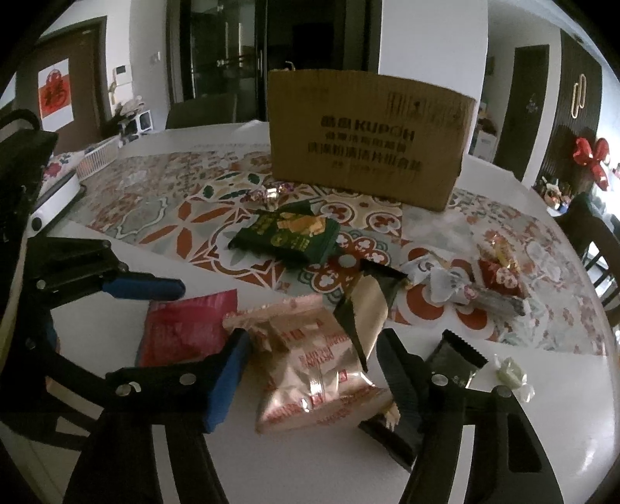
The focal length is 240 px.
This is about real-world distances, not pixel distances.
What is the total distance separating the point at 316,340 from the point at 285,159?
0.240 meters

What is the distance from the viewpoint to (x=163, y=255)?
0.200m

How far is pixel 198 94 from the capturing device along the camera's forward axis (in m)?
1.362

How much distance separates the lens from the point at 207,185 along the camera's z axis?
0.303 meters

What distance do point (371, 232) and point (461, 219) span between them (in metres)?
0.137

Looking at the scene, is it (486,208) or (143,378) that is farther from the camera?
(486,208)

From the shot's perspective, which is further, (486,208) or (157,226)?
(486,208)

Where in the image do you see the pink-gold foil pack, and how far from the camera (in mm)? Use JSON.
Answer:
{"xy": [310, 376], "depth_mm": 100}

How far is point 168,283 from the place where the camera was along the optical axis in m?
0.138

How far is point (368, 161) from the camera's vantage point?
0.810 ft

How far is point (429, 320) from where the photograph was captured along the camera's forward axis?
0.157 meters

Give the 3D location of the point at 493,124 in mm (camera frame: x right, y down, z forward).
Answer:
(2556, -2031, 2222)

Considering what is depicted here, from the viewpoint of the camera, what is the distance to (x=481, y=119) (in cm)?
234.0

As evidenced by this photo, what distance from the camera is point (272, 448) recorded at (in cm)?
9.8

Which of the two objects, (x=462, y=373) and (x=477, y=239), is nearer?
(x=462, y=373)

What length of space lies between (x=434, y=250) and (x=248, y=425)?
212 mm

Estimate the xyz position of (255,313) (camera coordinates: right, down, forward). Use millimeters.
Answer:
(-34, 27, 134)

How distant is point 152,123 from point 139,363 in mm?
2267
